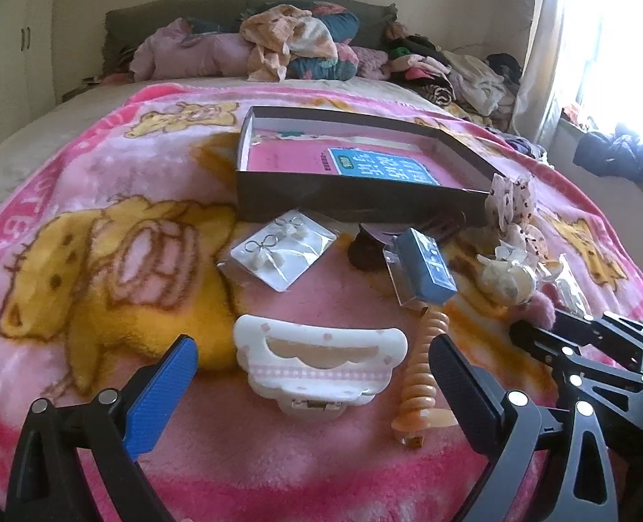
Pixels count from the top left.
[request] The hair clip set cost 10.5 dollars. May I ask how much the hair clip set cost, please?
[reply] 10.5 dollars
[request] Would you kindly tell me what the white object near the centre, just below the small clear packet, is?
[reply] It looks like a white hair claw clip with a scalloped, patterned edge.
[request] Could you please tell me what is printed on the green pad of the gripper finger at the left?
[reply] The pad on the left gripper finger is actually blue, not green, and no printing is visible on it.
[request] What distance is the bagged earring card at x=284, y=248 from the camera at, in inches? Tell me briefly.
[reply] Estimated at 7 in.
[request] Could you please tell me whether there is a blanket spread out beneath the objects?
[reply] Yes, there is.
